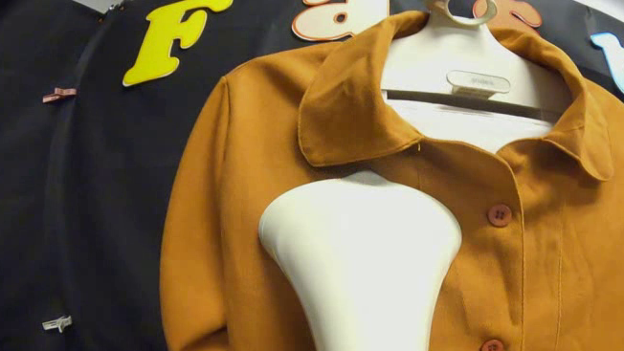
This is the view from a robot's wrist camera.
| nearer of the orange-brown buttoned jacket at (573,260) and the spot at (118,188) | orange-brown buttoned jacket at (573,260) |
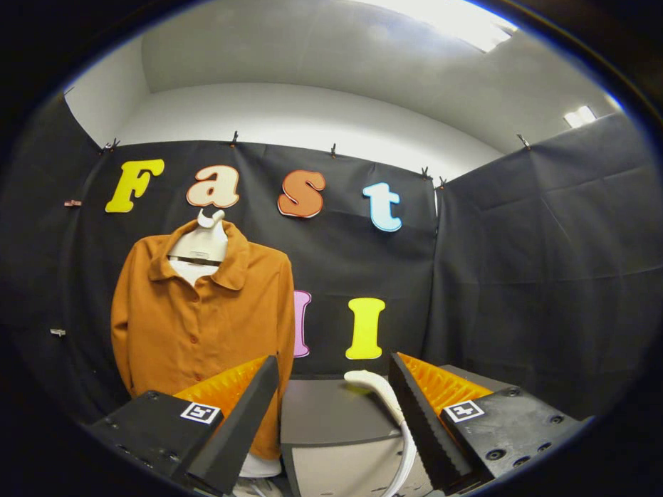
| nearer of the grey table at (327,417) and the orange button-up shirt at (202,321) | grey table |
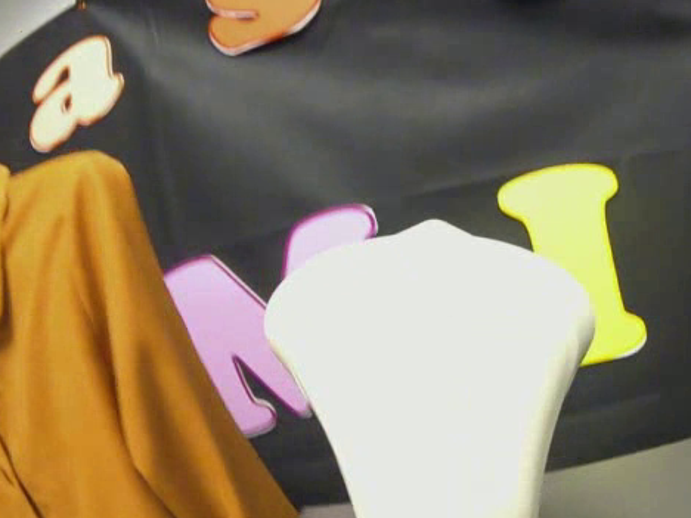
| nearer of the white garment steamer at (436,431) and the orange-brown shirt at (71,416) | white garment steamer |
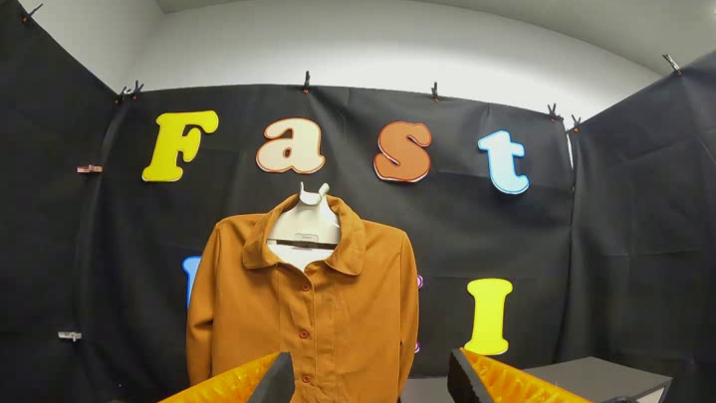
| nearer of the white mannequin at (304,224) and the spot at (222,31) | white mannequin at (304,224) |
